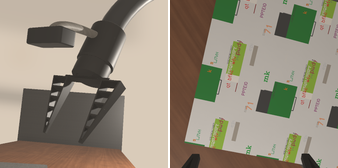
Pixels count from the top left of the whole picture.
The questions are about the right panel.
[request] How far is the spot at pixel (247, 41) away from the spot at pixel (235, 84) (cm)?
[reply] roughly 5.3 cm
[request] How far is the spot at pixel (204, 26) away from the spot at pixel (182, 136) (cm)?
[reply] roughly 13.5 cm
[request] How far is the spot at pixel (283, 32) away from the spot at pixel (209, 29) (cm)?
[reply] roughly 8.8 cm
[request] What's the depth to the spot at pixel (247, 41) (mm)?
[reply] roughly 232 mm
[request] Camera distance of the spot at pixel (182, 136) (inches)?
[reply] roughly 9.3 in
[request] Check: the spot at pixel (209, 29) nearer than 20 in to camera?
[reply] yes
